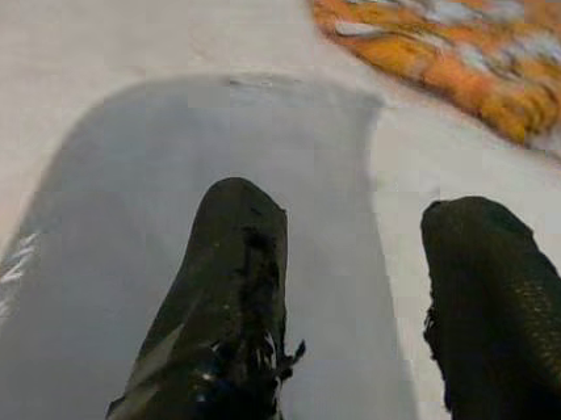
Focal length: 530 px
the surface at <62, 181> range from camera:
0.33 meters
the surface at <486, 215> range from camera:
0.09 meters
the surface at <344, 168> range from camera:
0.37 meters
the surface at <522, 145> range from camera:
0.67 meters
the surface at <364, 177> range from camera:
0.38 meters
